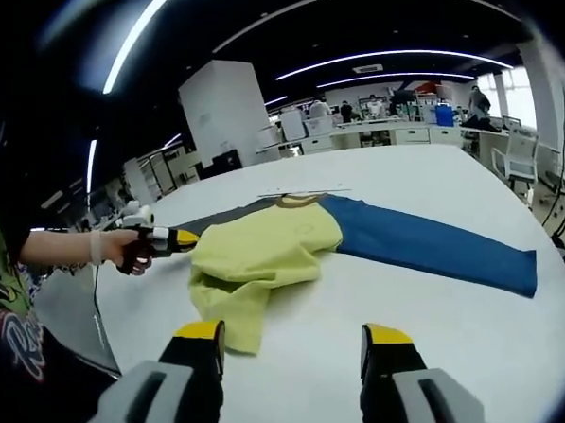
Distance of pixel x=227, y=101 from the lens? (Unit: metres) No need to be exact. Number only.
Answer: 2.57
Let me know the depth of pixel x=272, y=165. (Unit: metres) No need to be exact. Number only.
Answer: 1.11
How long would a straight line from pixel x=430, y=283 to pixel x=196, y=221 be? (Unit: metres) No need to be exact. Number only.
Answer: 0.62
